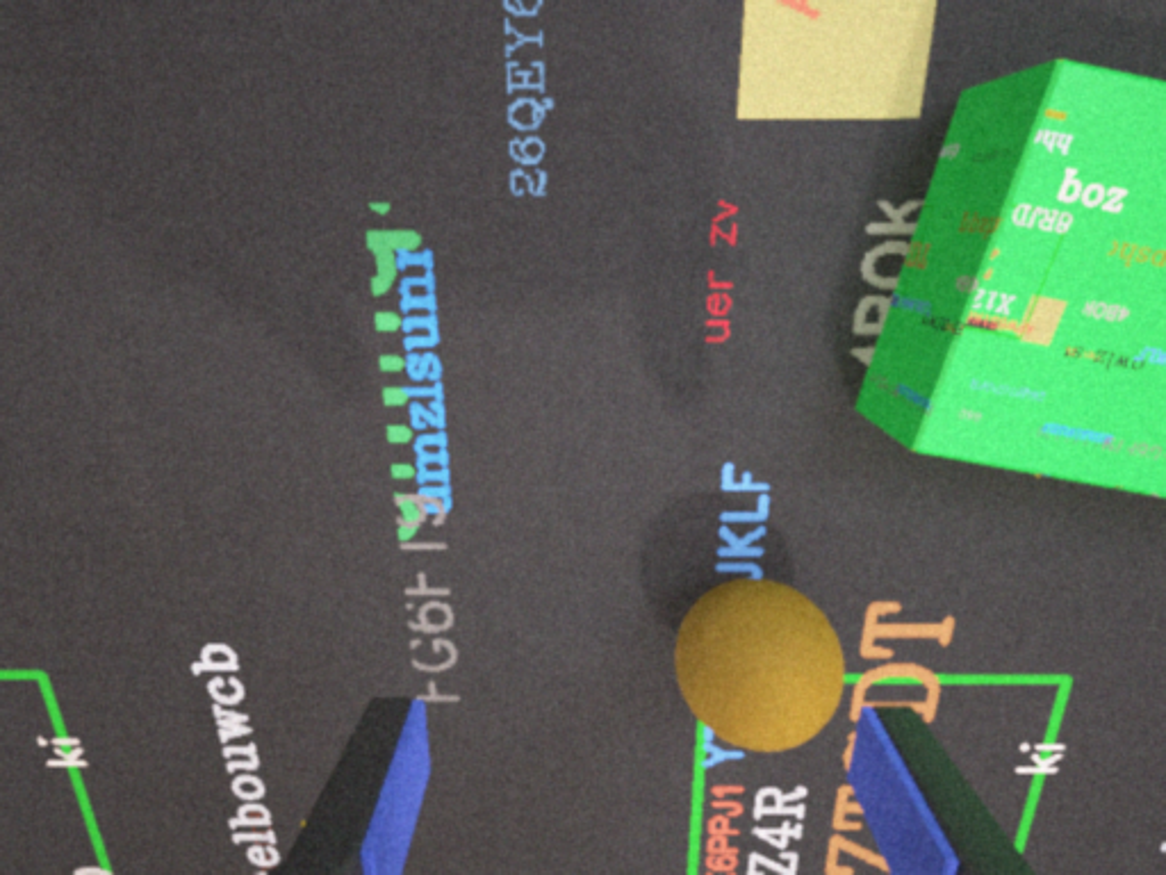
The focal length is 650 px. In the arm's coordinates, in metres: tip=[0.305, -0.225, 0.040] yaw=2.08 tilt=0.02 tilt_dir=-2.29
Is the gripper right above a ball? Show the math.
Ball: at (759, 664)
Where the gripper would land: (621, 539)
Offset right in the picture ≈ 0.028 m
Offset up in the picture ≈ -0.011 m
Picture right, in the arm's axes = (cos(yaw), sin(yaw)) = (cos(2.08), sin(2.08)) = (-0.487, 0.873)
Picture up, in the arm's axes = (-sin(yaw), cos(yaw)) = (-0.873, -0.487)
Move = offset right * picture right + offset up * picture up = 0.028 * (-0.487, 0.873) + (-0.011) * (-0.873, -0.487) = (-0.004, 0.030) m
New position = tip + move = (0.305, -0.225) + (-0.004, 0.030) = (0.301, -0.195) m
Length of the move = sqrt((-0.004)^2 + 0.030^2) = 0.030 m
Lined up (within 0.02 m)? 0.030 >= 0.02, so no
